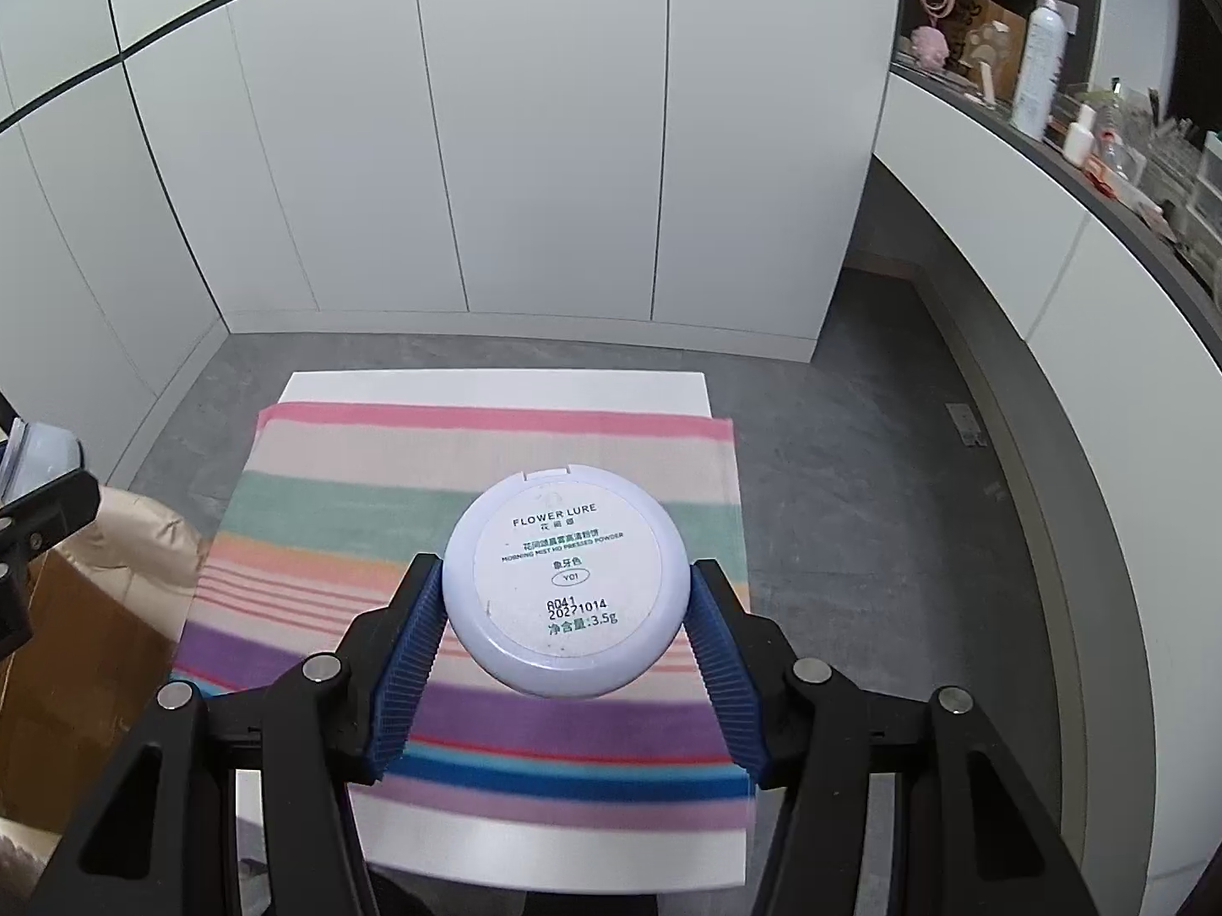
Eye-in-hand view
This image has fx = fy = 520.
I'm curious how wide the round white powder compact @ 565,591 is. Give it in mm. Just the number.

53

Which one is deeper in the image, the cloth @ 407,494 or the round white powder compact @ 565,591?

cloth

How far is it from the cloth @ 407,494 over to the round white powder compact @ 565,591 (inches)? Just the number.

17

